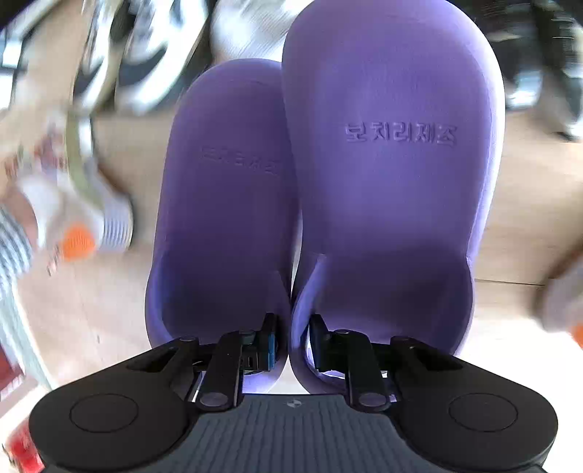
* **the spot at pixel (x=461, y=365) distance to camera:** 6.3 cm
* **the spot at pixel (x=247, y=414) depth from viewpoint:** 4.9 cm
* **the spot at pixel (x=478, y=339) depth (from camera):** 30.4 cm
